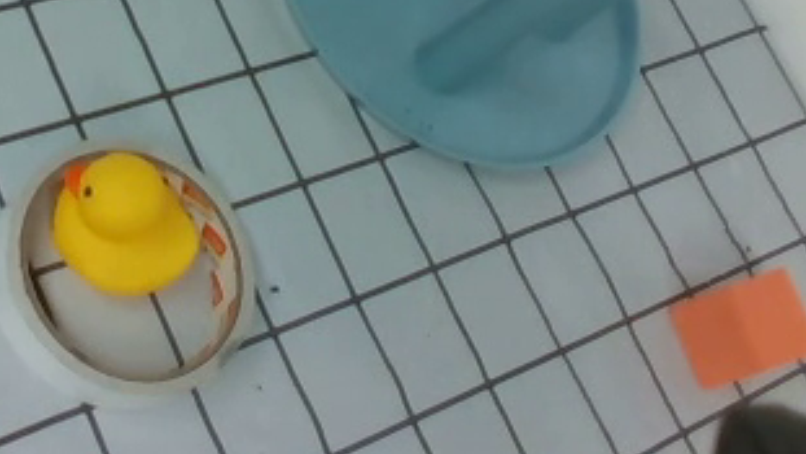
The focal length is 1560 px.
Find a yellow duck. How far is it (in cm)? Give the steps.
Pixel: (128, 234)
Endpoints: (63, 258), (176, 194)
Span in pixels = sqrt((176 - 63)^2 + (258 - 194)^2) = 130 px
Real span: about 4.3 cm
Depth = focal length * real span / span in pixels = 1560 * 4.3 / 130 = 51.6 cm
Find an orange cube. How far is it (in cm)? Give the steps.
Pixel: (750, 328)
Endpoints: (684, 349), (804, 307)
Span in pixels = sqrt((804 - 684)^2 + (349 - 307)^2) = 127 px
Real span: about 5.0 cm
Depth = focal length * real span / span in pixels = 1560 * 5.0 / 127 = 61.4 cm
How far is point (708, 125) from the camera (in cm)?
71.6
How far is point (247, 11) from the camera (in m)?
0.618
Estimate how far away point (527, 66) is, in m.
0.671
